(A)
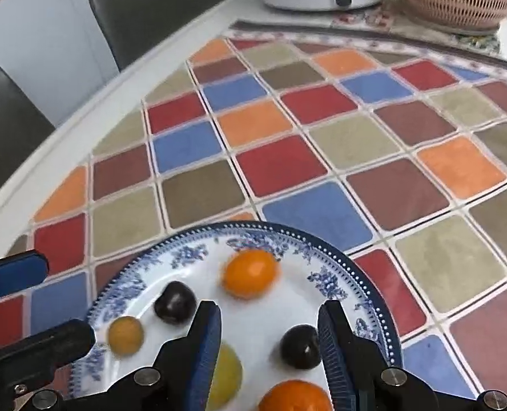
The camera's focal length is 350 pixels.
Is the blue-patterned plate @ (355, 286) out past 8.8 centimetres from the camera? yes
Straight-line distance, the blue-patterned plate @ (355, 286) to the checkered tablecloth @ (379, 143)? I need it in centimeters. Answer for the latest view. 15.8
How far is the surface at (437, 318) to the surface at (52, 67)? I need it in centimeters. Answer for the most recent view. 106.9
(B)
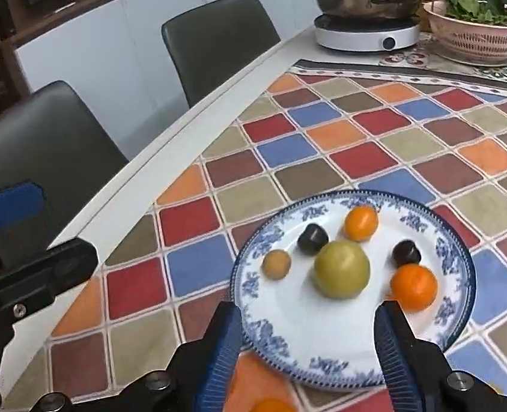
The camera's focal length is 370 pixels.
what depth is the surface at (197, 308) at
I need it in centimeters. 33.6
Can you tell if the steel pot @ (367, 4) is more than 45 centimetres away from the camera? yes
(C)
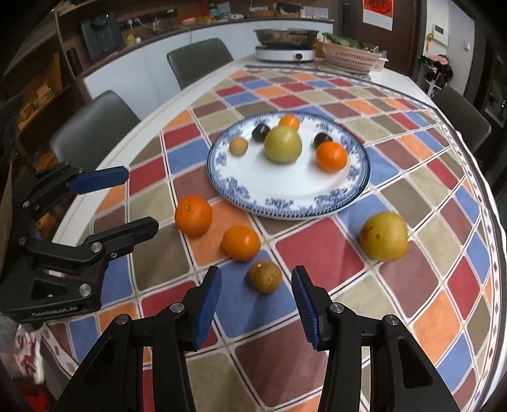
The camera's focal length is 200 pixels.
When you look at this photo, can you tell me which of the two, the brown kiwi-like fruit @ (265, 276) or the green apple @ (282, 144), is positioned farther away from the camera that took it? green apple
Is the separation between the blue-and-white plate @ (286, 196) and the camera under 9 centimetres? no
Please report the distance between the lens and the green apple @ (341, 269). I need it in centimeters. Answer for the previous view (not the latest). 28.7
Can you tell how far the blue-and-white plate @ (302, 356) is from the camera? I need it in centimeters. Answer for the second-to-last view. 26.5
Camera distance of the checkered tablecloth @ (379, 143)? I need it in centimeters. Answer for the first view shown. 31.5
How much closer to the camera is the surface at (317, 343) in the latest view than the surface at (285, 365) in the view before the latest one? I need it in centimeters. 19.5
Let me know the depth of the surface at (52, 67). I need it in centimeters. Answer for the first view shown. 84.9
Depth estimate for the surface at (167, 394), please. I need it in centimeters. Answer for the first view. 7.3
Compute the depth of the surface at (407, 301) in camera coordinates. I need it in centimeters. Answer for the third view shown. 13.8
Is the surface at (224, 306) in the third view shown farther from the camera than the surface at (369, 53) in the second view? no
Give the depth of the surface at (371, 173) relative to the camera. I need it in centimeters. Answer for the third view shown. 22.7
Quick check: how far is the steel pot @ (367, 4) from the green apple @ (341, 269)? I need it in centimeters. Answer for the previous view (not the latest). 60.2
